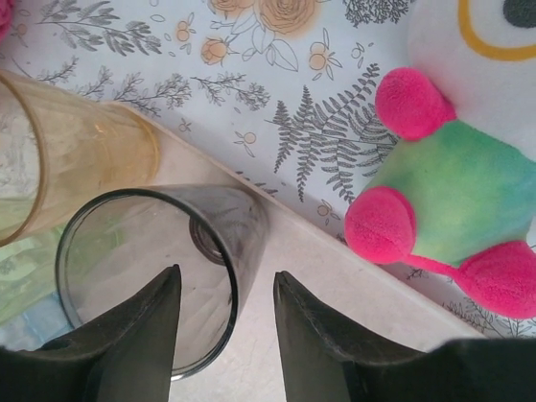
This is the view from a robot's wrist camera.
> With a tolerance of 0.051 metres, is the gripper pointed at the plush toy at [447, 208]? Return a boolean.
false
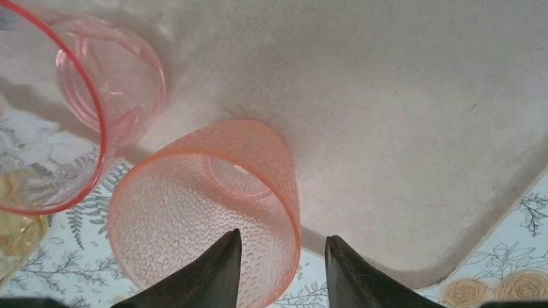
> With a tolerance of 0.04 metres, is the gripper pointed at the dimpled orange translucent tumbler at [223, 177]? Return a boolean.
false
